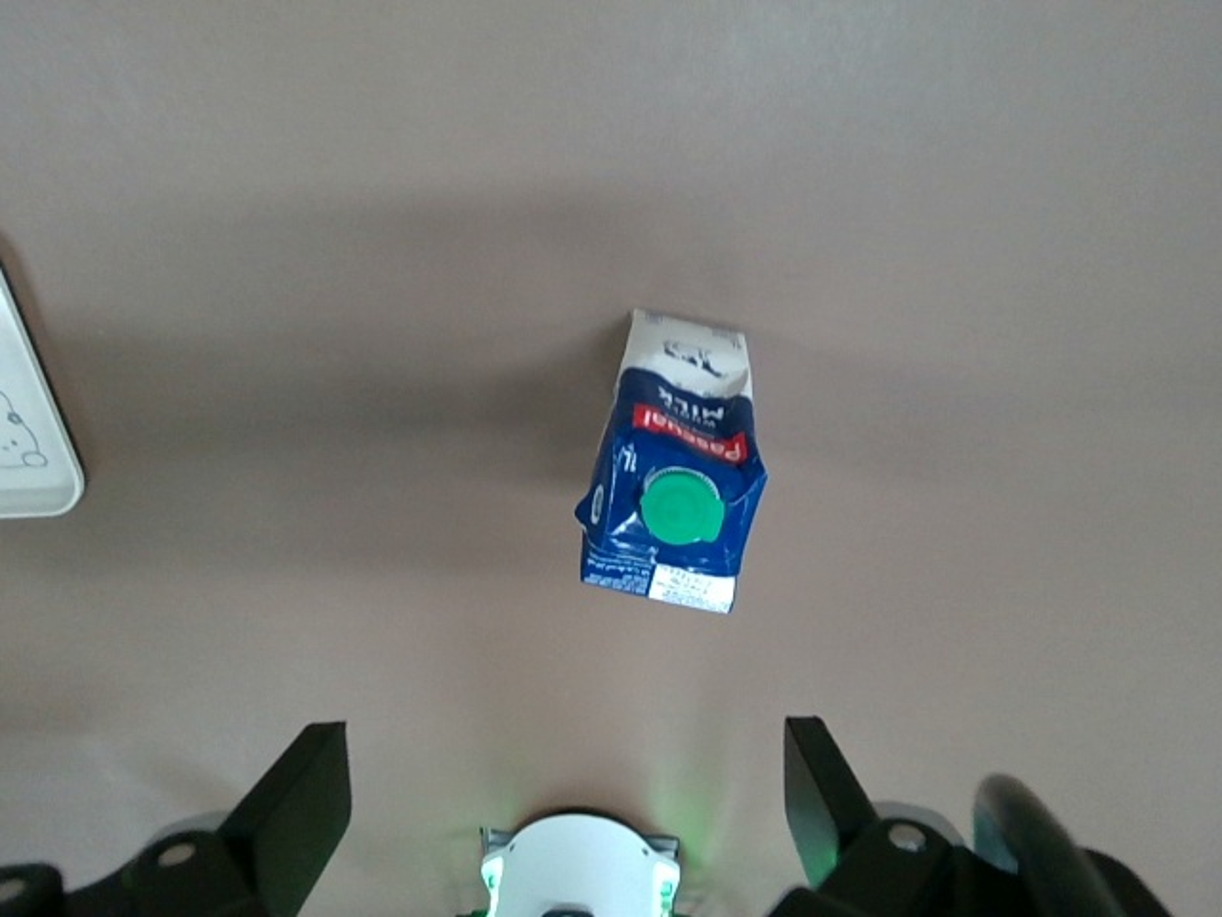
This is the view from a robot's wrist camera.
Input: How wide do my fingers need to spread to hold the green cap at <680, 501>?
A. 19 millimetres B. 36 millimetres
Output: B
